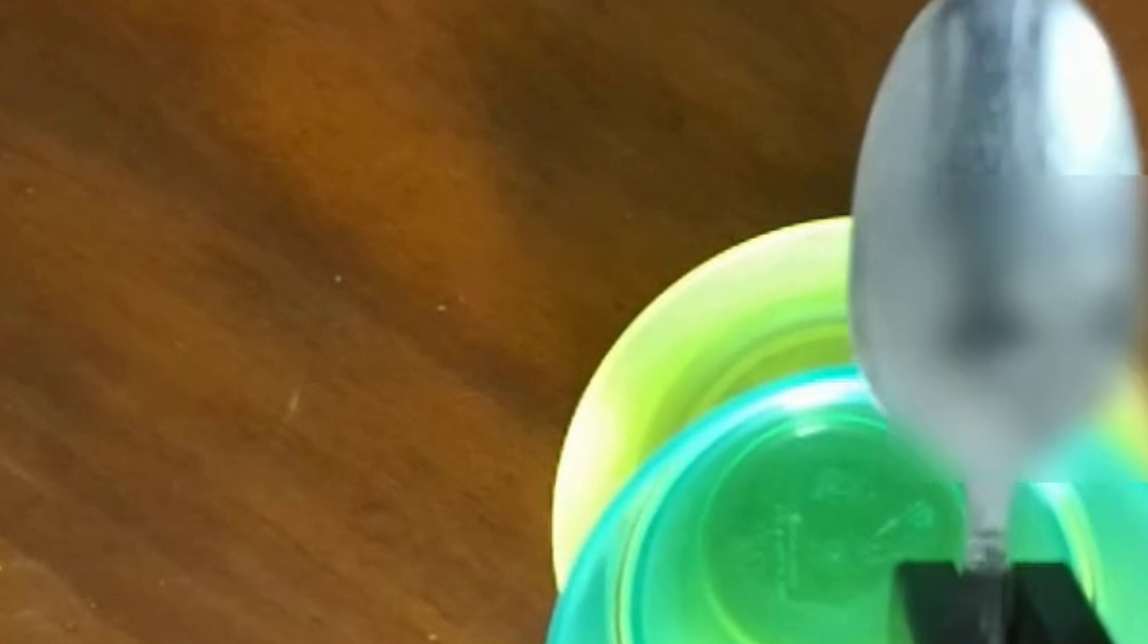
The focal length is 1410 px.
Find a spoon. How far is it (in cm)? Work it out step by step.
Position in the image: (1002, 270)
Endpoints: (851, 263), (1147, 277)
Apparent size = sqrt((1147 - 851)^2 + (277 - 263)^2) = 296 px
Actual size: about 3.4 cm
Depth = focal length * actual size / apparent size = 1410 * 3.4 / 296 = 16.2 cm
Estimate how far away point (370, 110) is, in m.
0.307
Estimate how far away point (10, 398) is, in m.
0.315
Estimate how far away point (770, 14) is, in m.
0.304
